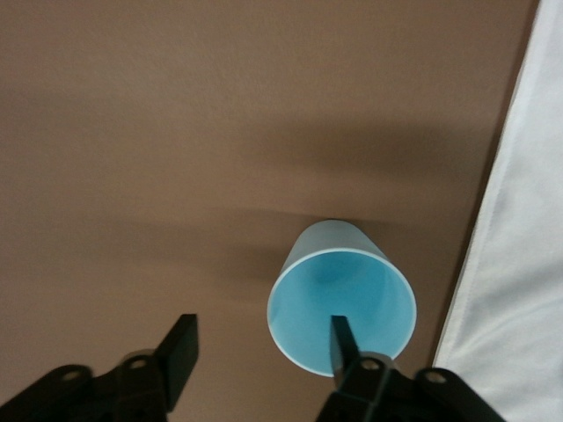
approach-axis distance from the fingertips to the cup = 0.09 m
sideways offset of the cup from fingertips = 0.05 m right
